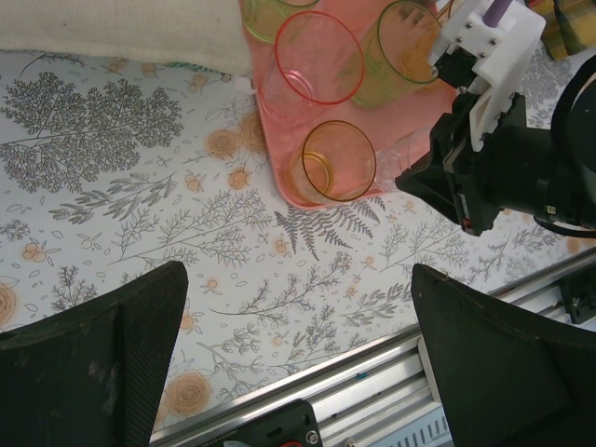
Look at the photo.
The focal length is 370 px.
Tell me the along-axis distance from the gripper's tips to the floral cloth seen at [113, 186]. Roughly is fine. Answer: roughly 15 cm
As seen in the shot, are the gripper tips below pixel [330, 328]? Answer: no
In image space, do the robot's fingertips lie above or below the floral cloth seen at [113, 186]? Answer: below
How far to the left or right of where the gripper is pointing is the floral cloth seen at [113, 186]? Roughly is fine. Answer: 17 cm left
